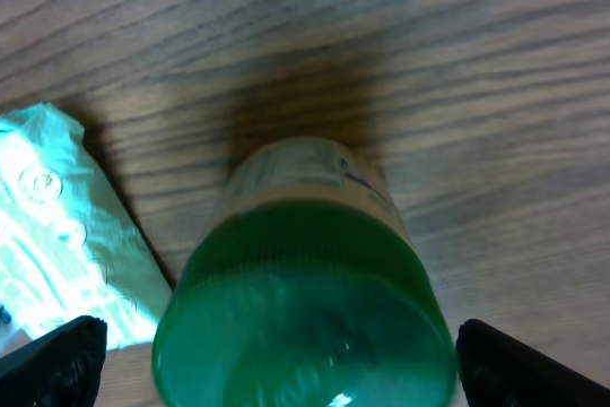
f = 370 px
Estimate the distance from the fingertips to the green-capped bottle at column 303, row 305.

30 millimeters

